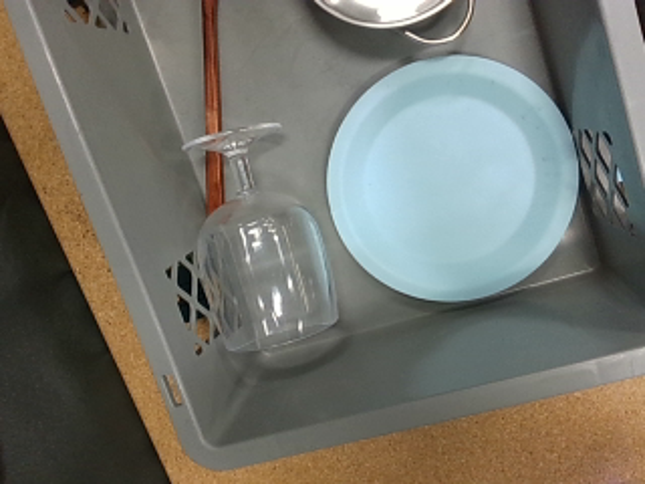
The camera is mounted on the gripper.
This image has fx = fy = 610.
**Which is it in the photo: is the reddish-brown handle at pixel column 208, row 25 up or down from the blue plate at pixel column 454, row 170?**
Up.

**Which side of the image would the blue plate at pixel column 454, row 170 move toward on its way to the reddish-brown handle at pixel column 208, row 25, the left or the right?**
Left.

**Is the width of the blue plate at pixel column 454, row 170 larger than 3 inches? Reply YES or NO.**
YES.

